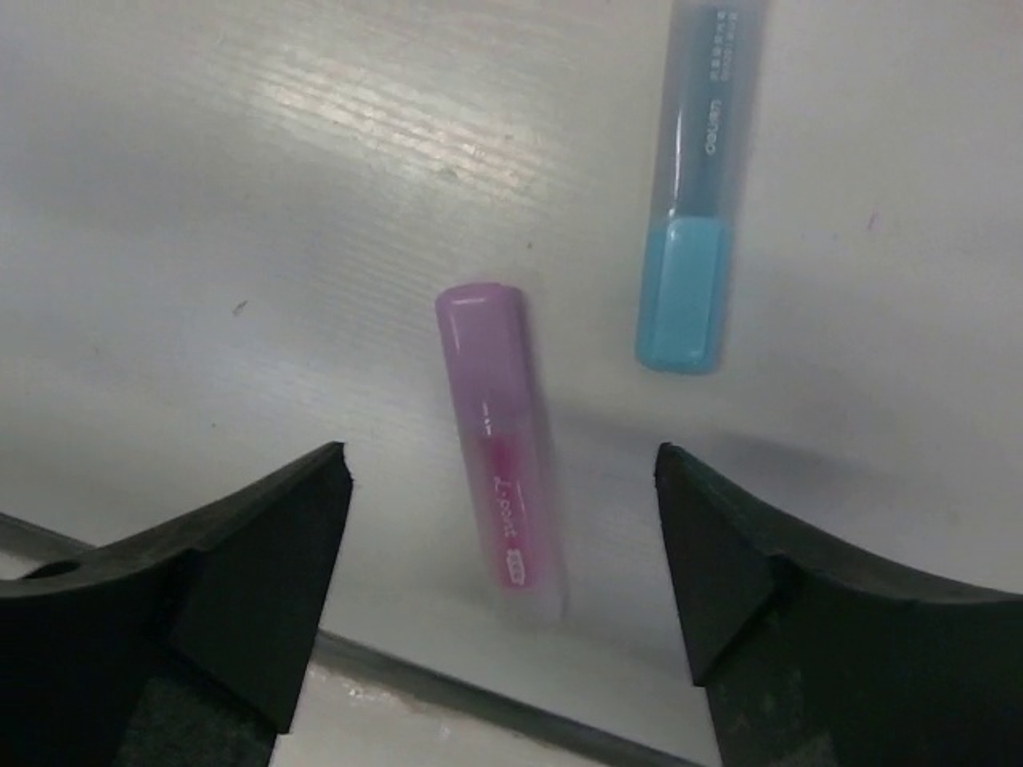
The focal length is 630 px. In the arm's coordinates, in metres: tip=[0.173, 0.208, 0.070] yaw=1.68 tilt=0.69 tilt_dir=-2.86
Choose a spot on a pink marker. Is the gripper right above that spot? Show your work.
Pink marker: at (504, 449)
Going straight down, the gripper lands at: (528, 413)
Error right in the image ≈ -0.007 m
Error up in the image ≈ -0.012 m
Image right, in the arm's axes = (cos(yaw), sin(yaw)) = (cos(1.68), sin(1.68)) = (-0.109, 0.994)
Image up, in the arm's axes = (-sin(yaw), cos(yaw)) = (-0.994, -0.109)
Move = error right × image right + error up × image up = -0.007 × (-0.109, 0.994) + (-0.012) × (-0.994, -0.109) = (0.013, -0.006) m
New position = tip + move = (0.173, 0.208) + (0.013, -0.006) = (0.186, 0.202) m
Distance to move = √(0.013² + (-0.006)²) = 0.014 m
Lined up (within 0.02 m)? 0.014 < 0.02, so yes
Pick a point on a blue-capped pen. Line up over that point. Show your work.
Blue-capped pen: at (696, 208)
Going straight down, the gripper lands at: (528, 413)
Error right in the image ≈ 0.047 m
Error up in the image ≈ 0.060 m
Image right, in the arm's axes = (cos(yaw), sin(yaw)) = (cos(1.68), sin(1.68)) = (-0.109, 0.994)
Image up, in the arm's axes = (-sin(yaw), cos(yaw)) = (-0.994, -0.109)
Move = error right × image right + error up × image up = 0.047 × (-0.109, 0.994) + 0.060 × (-0.994, -0.109) = (-0.065, 0.040) m
New position = tip + move = (0.173, 0.208) + (-0.065, 0.040) = (0.108, 0.248) m
Distance to move = √((-0.065)² + 0.040²) = 0.076 m
Already lined up (within 0.02 m)? 0.076 ≥ 0.02, so no
